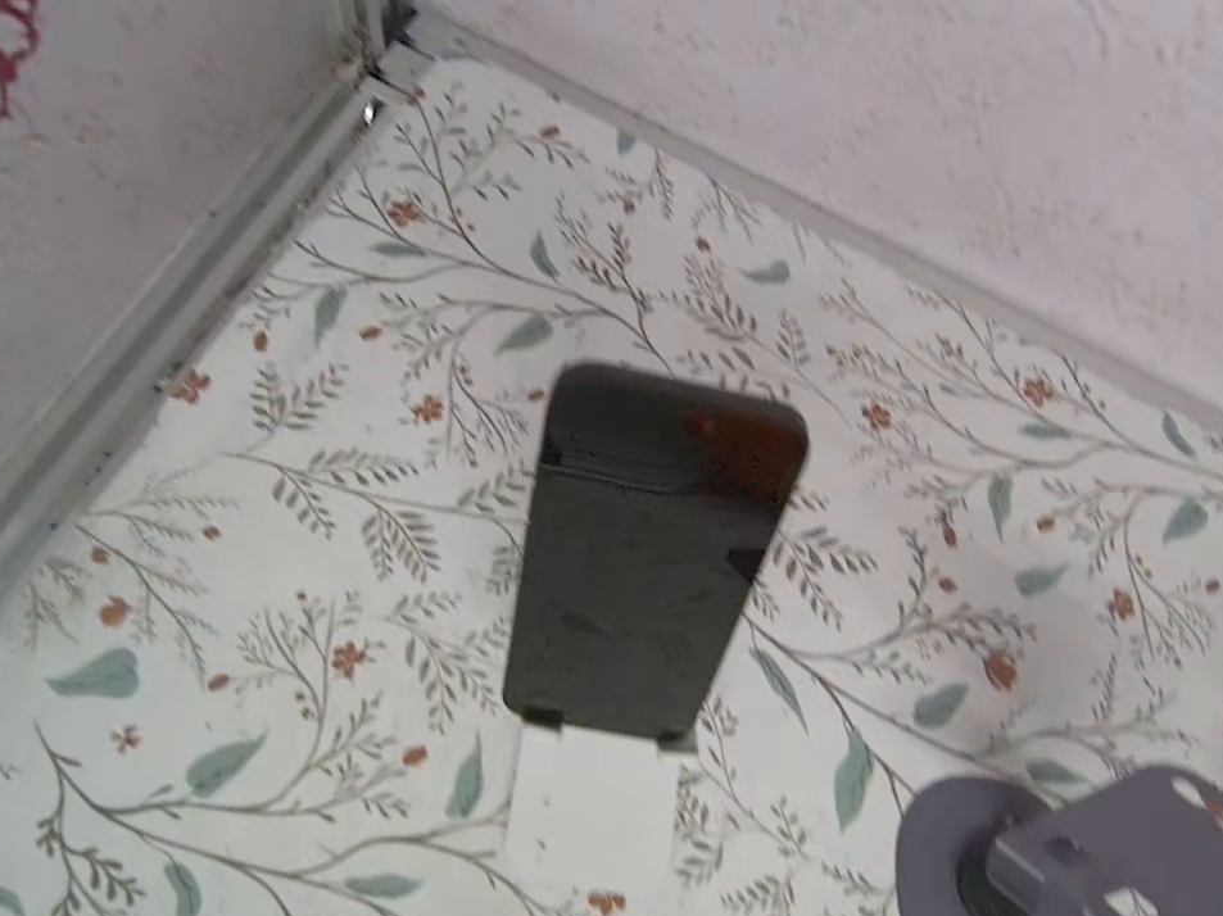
The distance between the lens and the black phone located at [667, 467] is twenty-three centimetres.
The breadth of the black phone located at [667, 467] is about seven centimetres.
